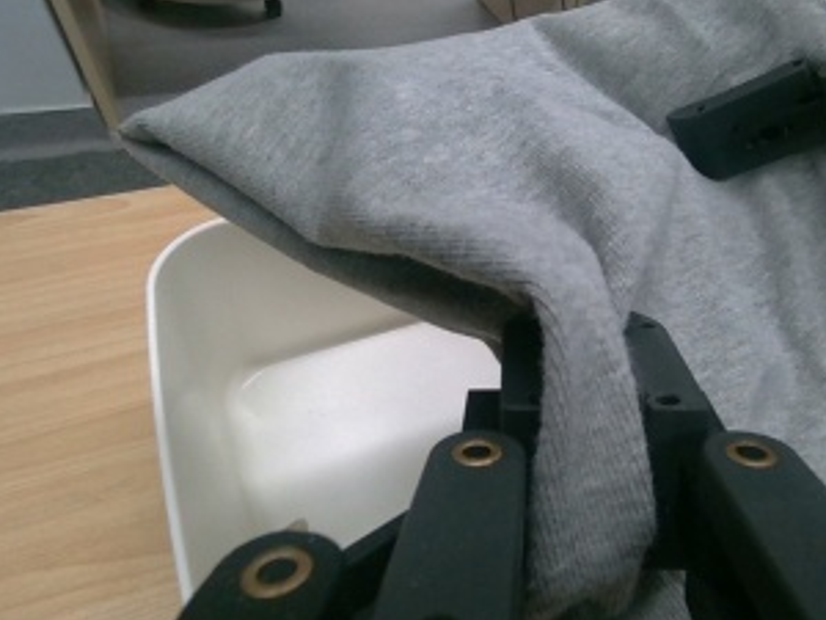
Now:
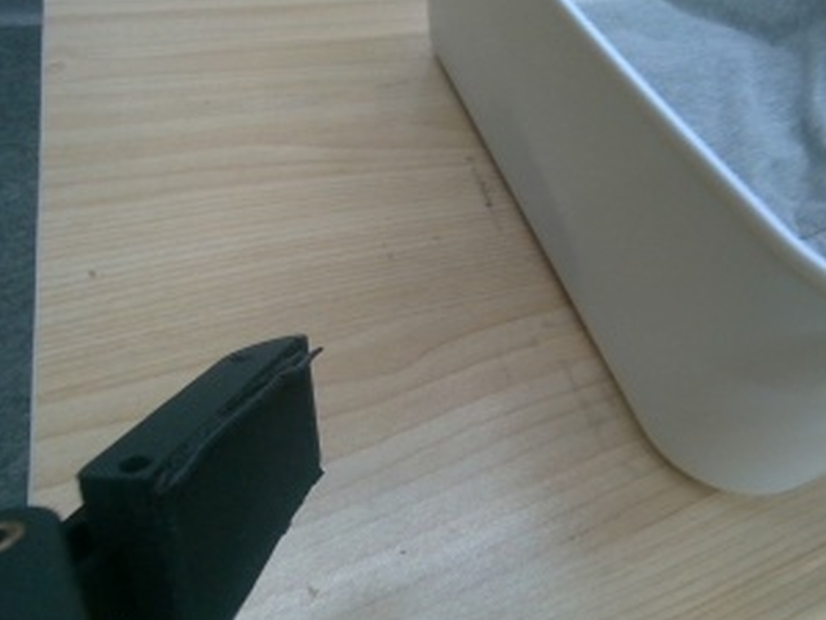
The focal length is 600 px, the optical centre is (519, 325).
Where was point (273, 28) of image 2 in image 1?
[71, 399]
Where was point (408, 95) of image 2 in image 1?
hidden
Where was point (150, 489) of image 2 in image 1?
on the gripper
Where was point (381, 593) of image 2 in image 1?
out of view
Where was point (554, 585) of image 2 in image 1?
out of view
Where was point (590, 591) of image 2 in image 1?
out of view
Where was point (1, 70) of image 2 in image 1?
out of view
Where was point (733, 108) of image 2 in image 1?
hidden
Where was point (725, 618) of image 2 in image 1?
out of view
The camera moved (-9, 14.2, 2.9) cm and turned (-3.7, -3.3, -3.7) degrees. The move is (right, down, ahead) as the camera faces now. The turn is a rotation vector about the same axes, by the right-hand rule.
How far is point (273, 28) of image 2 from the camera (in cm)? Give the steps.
Match in image 1: (71, 399)
Lens distortion: small
With the camera's turn undone = (71, 399) rotated by (3.7, 3.3, 3.7) degrees = (122, 331)
Shift in y = 331 − 28 = 303 px
Pixels from centre = 331 − 325 = 6 px
Depth = (focal length × move down − pixels from centre × move ahead) / shift = (600 × 14.2 − 6 × 2.9) / 303 = (8520 − 17.4) / 303 = 8502.6 / 303 = 28.1 cm
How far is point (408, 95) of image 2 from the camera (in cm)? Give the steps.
Match in image 1: hidden, so can't triangulate
Depth ≈ 26.3 cm
